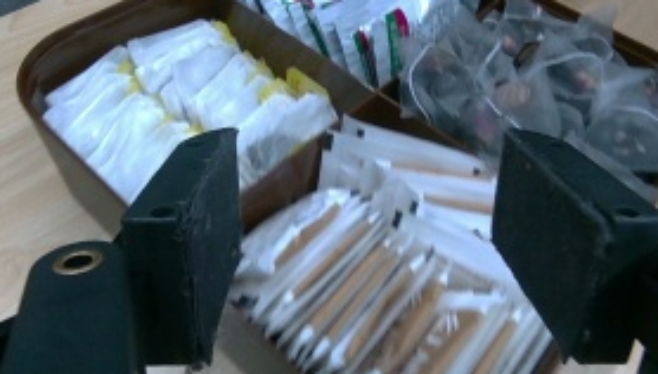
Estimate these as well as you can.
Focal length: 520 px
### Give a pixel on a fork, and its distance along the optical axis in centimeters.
I don't see any fork in this image.

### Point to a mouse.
I can't tell, because I don't see any mouse.

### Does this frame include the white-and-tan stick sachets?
Yep

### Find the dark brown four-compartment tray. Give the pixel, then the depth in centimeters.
<69, 65>, 25.2 centimeters

